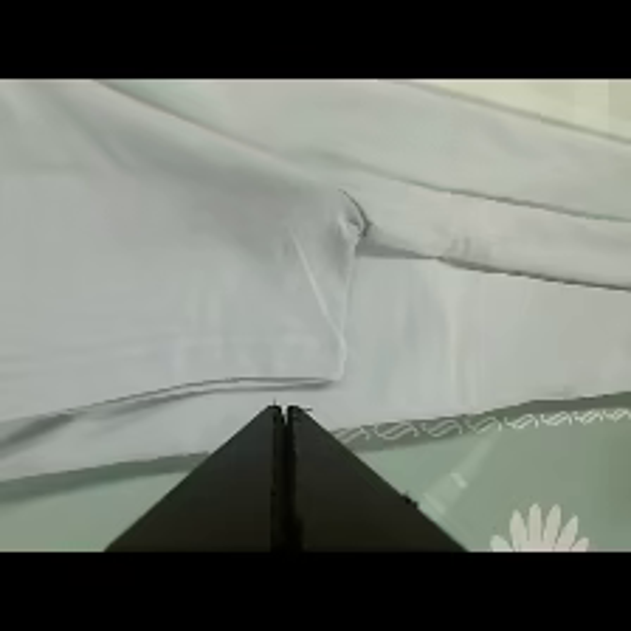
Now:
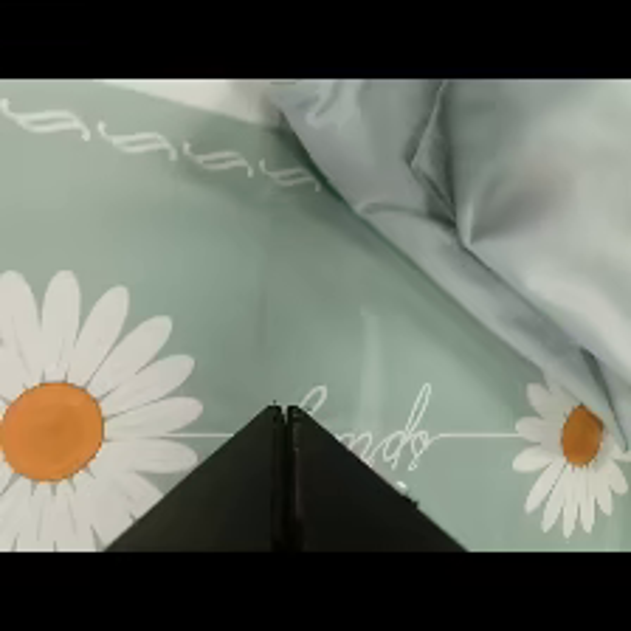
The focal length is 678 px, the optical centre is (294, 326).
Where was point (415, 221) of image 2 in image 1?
hidden
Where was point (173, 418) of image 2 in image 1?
out of view
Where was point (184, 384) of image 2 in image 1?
out of view
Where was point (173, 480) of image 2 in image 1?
out of view
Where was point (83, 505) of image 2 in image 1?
out of view
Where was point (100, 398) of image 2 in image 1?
out of view
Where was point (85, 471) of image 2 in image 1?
out of view
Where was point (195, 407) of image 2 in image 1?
out of view
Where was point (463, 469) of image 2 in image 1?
out of view
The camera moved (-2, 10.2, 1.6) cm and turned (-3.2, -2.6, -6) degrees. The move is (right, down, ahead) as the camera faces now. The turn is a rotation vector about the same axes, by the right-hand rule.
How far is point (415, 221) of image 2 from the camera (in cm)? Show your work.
Match in image 1: hidden, so can't triangulate
Depth ≈ 31.5 cm
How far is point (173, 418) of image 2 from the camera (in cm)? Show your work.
Match in image 1: out of view, so can't triangulate
Depth ≈ 28.2 cm
